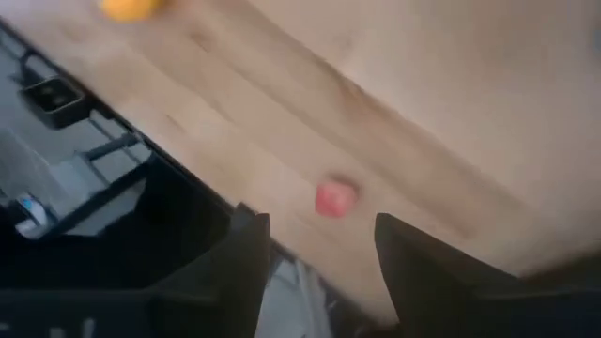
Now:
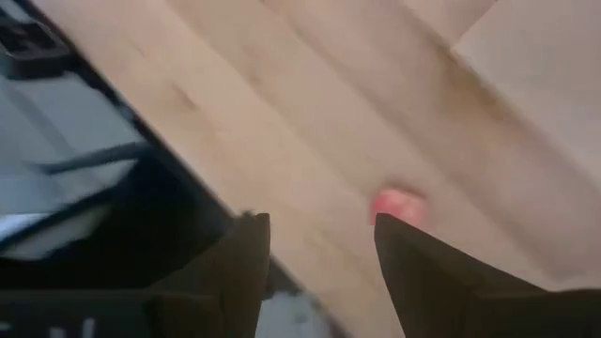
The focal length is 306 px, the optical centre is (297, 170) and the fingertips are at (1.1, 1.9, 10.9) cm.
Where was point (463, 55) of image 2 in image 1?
[350, 77]
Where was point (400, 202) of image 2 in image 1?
[335, 191]
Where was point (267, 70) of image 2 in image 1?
[220, 96]
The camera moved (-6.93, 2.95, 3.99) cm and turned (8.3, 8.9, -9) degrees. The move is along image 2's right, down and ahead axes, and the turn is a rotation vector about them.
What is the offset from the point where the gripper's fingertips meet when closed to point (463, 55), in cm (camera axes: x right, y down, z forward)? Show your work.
In image 1: (350, 77)
Lens distortion: small
With the camera's turn undone = (350, 77) rotated by (-8.3, -8.9, 9) degrees = (311, 130)
Disparity in x = 311 - 463 = -152 px
Pixels from centre = 311 - 297 = 14 px
Depth = (focal length * move right - pixels from centre * move ahead) / disparity = (306 * (-6.93) - 14 * 3.99) / (-152) = (-2120.58 - 55.86) / (-152) = -2176.44 / (-152) = 14.3 cm
Right of the camera = (x - centre x) * depth / focal length = (463 - 297) * 14.3 / 306 = 7.8 cm
Down from the camera = (y - centre y) * depth / focal length = (55 - 170) * 14.3 / 306 = -5.4 cm
Offset = (right, down, depth) - fingertips = (7.8, -5.4, 14.3) - (1.1, 1.9, 10.9) = (6.7, -7.3, 3.4) cm
Between the fingers? no
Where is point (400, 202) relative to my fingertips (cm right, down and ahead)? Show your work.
In image 1: (335, 191)
Lens distortion: small
With the camera's turn undone = (335, 191) rotated by (-8.3, -8.9, 9) degrees = (280, 238)
Disparity in x = 280 - 400 = -120 px
Pixels from centre = 280 - 297 = -17 px
Depth = (focal length * move right - pixels from centre * move ahead) / disparity = (306 * (-6.93) - (-17) * 3.99) / (-120) = (-2120.58 - (-67.83)) / (-120) = -2052.75 / (-120) = 17.1 cm
Right of the camera = (x - centre x) * depth / focal length = (400 - 297) * 17.1 / 306 = 5.8 cm
Down from the camera = (y - centre y) * depth / focal length = (202 - 170) * 17.1 / 306 = 1.8 cm
Offset = (right, down, depth) - fingertips = (5.8, 1.8, 17.1) - (1.1, 1.9, 10.9) = (4.7, -0.1, 6.2) cm
Between the fingers? no
